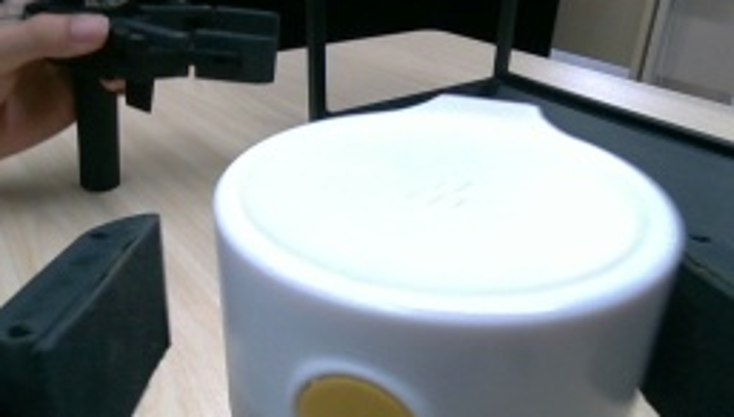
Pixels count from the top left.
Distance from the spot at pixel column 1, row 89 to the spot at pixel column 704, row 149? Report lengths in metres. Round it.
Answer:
0.37
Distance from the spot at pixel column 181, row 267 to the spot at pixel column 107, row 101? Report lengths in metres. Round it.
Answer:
0.10
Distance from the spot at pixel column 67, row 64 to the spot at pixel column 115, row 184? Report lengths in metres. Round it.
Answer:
0.06
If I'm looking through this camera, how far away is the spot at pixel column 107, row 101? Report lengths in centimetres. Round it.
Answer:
30
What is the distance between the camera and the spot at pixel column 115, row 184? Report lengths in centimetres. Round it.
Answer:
31
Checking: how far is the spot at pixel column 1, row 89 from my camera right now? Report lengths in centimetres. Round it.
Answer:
27
